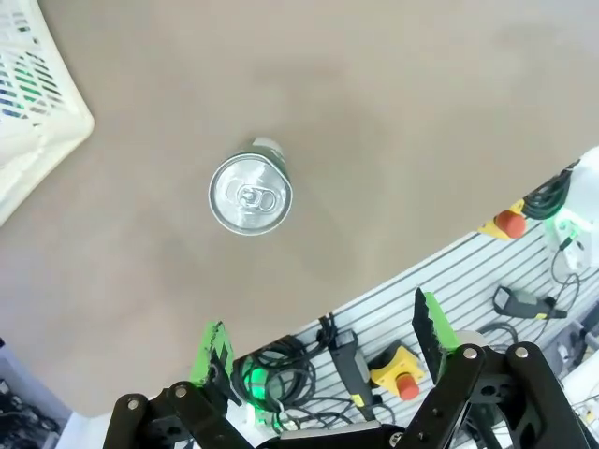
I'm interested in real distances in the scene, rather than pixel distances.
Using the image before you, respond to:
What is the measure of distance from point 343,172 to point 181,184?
0.167 meters

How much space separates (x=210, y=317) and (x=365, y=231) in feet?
0.690

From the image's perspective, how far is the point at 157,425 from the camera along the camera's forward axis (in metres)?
0.089

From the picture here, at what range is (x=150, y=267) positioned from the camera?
36.3 centimetres

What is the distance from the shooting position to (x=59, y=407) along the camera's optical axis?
1.460 metres

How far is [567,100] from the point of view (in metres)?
0.324

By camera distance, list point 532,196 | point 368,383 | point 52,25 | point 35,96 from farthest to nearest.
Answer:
point 368,383
point 532,196
point 52,25
point 35,96

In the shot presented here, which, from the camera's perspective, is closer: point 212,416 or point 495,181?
point 212,416

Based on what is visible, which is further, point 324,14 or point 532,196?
point 532,196

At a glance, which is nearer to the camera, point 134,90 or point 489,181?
point 134,90

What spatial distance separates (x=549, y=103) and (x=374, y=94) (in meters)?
0.243

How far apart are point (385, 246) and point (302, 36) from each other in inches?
9.52

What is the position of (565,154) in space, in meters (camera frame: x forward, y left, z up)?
(0.352, -0.359, 0.102)

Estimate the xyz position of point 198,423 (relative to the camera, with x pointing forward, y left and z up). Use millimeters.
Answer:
(82, 29, -54)

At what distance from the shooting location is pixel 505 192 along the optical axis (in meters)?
0.365

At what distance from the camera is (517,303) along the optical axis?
1.814 ft

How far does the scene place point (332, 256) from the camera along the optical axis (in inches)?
14.80

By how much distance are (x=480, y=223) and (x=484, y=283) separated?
0.257 metres

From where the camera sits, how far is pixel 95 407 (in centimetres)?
44.6

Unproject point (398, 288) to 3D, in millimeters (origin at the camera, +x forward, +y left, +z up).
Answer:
(560, -167, -100)

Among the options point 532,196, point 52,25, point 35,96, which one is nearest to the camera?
point 35,96

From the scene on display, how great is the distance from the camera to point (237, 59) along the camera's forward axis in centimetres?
29.4

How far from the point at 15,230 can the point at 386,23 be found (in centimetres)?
50.4
